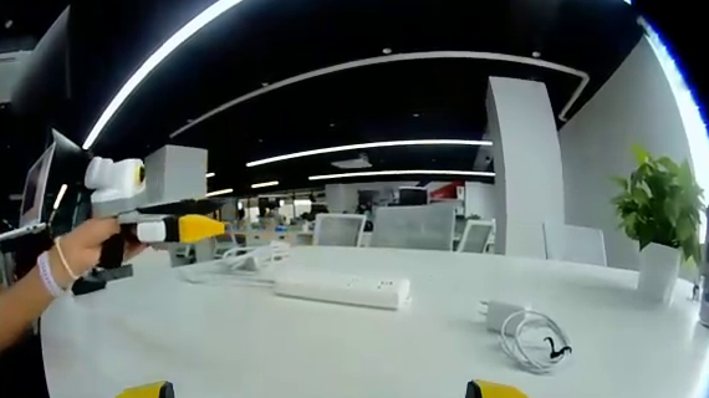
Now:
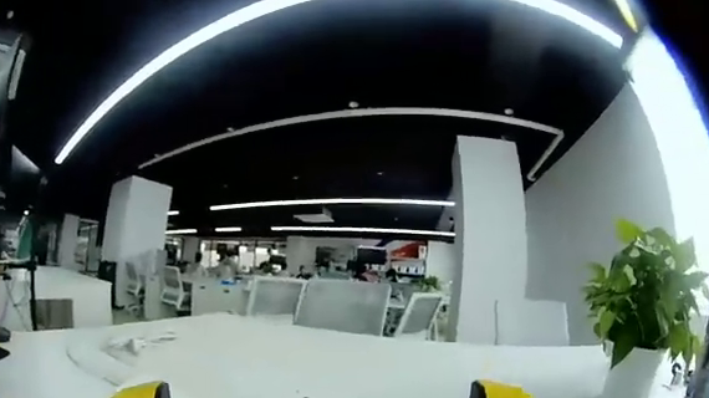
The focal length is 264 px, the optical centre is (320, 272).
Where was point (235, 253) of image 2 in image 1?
[277, 205]
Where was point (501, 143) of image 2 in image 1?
[532, 84]
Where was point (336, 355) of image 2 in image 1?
[427, 259]
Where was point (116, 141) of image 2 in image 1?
[144, 114]
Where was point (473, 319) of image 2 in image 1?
[518, 252]
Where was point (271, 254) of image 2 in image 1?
[312, 203]
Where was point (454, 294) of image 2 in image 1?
[498, 231]
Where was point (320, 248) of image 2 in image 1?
[361, 191]
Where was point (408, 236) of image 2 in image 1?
[446, 177]
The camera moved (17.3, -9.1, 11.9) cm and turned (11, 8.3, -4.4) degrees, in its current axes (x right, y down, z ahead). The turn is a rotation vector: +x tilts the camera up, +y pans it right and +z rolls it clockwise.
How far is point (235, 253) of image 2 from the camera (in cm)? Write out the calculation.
Same point in image 1: (277, 205)
Lens distortion: small
Corrected for the turn = (277, 205) rotated by (-11, -8.3, 4.4) degrees = (242, 251)
Parallax in x = 242 - 235 = 7 px, too small to triangulate
Depth ≈ 453.2 cm
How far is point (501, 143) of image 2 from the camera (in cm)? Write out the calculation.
Same point in image 1: (532, 84)
Lens distortion: too large to triangulate
Depth ≈ 217.6 cm
